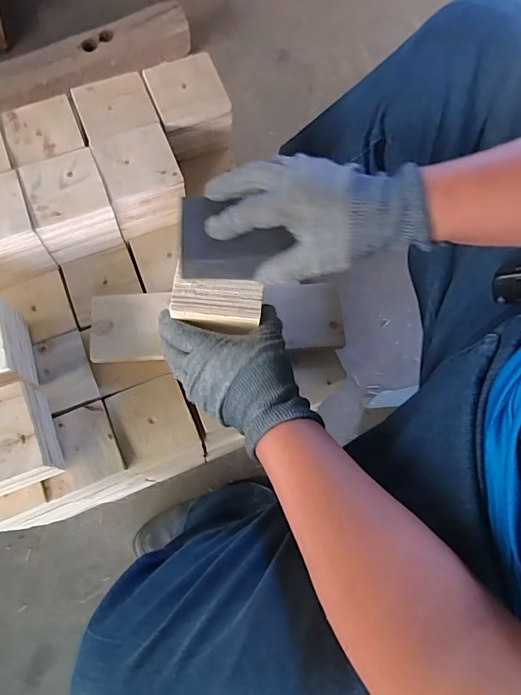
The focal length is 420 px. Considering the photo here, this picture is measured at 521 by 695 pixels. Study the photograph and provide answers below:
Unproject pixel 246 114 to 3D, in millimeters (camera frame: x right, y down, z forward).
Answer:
(-48, -577, 1095)

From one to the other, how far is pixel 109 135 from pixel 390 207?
0.36m

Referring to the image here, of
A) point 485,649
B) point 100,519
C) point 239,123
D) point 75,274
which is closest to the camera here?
point 485,649

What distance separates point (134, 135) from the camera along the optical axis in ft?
1.69

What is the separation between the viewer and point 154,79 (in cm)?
54.8

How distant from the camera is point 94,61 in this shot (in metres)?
0.96

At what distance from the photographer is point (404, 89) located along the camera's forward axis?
0.52 meters

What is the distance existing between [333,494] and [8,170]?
1.643 feet

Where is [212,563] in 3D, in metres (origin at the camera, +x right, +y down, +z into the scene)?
(-0.040, 0.172, 0.316)

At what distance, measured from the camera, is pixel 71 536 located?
692 millimetres

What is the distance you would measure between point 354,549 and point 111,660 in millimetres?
181

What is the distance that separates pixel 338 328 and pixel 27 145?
43.7cm

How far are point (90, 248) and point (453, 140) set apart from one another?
0.42m

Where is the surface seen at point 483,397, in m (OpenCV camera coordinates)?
(0.162, 0.040, 0.334)

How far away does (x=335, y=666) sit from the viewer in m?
0.27

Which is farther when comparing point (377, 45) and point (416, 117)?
point (377, 45)

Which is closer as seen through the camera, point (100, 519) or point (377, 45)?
point (100, 519)

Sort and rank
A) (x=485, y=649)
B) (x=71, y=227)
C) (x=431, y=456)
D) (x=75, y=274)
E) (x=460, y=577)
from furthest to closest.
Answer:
(x=75, y=274), (x=71, y=227), (x=431, y=456), (x=460, y=577), (x=485, y=649)

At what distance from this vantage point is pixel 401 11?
118.4cm

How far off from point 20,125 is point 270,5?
932 millimetres

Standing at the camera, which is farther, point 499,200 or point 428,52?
point 428,52

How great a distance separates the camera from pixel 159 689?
24.6 cm

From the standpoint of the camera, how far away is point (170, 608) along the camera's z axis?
0.29 m
